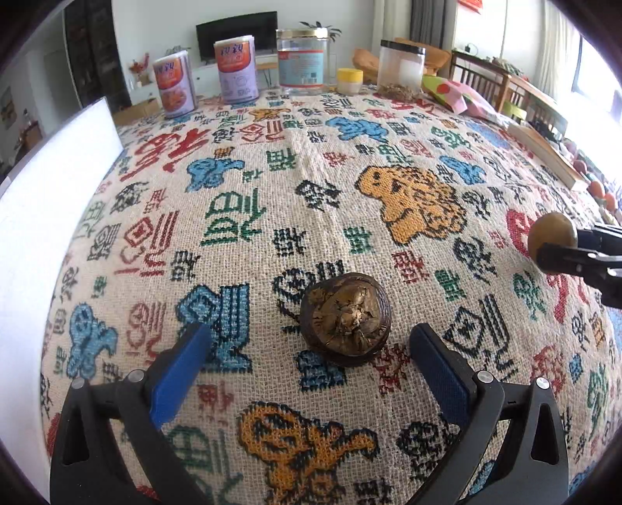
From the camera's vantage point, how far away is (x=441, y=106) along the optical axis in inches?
13.74

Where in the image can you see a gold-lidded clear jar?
[301,62]

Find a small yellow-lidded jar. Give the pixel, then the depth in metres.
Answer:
(350,80), 0.326 metres

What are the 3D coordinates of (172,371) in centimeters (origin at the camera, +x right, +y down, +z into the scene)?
(-4.8, 4.1, 6.9)

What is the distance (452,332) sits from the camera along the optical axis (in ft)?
0.357

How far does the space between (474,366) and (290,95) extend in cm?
43.5

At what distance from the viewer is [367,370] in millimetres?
100

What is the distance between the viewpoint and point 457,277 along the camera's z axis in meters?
0.129

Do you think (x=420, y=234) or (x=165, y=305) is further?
(x=420, y=234)

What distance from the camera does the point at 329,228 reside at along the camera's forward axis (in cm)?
15.2

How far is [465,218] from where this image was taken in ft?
0.529

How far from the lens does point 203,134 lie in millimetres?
258

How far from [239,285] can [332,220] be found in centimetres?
7.3

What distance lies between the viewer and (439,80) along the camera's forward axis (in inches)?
12.80

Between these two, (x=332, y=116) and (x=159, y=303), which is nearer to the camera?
(x=159, y=303)

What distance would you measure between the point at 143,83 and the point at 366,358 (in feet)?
10.649

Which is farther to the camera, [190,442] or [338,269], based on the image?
[338,269]

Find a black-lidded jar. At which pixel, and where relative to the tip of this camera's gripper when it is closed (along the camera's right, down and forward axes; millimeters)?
(402, 66), offset (169, -373, 170)

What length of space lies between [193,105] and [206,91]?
7.929 ft

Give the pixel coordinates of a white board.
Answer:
[51, 187]

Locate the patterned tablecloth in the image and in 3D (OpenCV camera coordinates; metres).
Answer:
(311, 175), at (0.003, -0.067, 0.189)

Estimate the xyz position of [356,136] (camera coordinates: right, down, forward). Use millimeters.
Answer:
(53, -131, 235)
